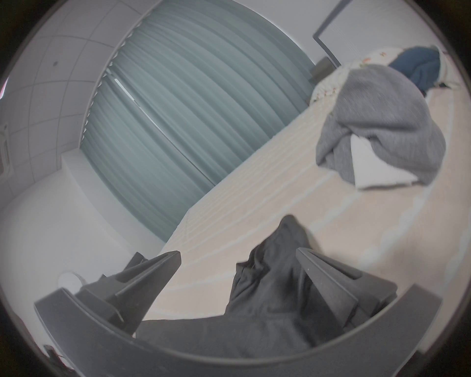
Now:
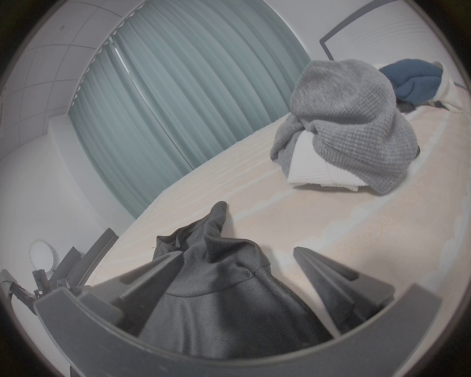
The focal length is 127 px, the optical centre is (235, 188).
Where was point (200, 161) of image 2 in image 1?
[220, 175]
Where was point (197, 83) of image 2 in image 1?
[204, 100]
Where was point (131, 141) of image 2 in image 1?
[148, 165]
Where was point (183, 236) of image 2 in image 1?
[260, 257]
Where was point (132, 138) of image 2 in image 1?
[149, 162]
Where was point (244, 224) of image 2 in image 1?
[325, 233]
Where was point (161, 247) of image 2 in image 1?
[245, 273]
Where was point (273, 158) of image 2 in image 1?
[319, 163]
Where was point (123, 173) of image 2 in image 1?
[144, 198]
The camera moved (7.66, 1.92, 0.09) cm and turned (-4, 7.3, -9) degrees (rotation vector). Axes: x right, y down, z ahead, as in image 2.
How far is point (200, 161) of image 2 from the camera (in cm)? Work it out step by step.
Same point in image 1: (220, 175)
Lens distortion: small
Without the rotation = (220, 175) rotated by (4, -7.3, 9) degrees = (206, 162)
Parallax in x = 206 - 200 = 6 px, too small to triangulate
Estimated depth ≈ 136.2 cm
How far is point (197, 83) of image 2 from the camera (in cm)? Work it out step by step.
Same point in image 1: (204, 100)
Lens distortion: too large to triangulate
Estimated depth ≈ 98.5 cm
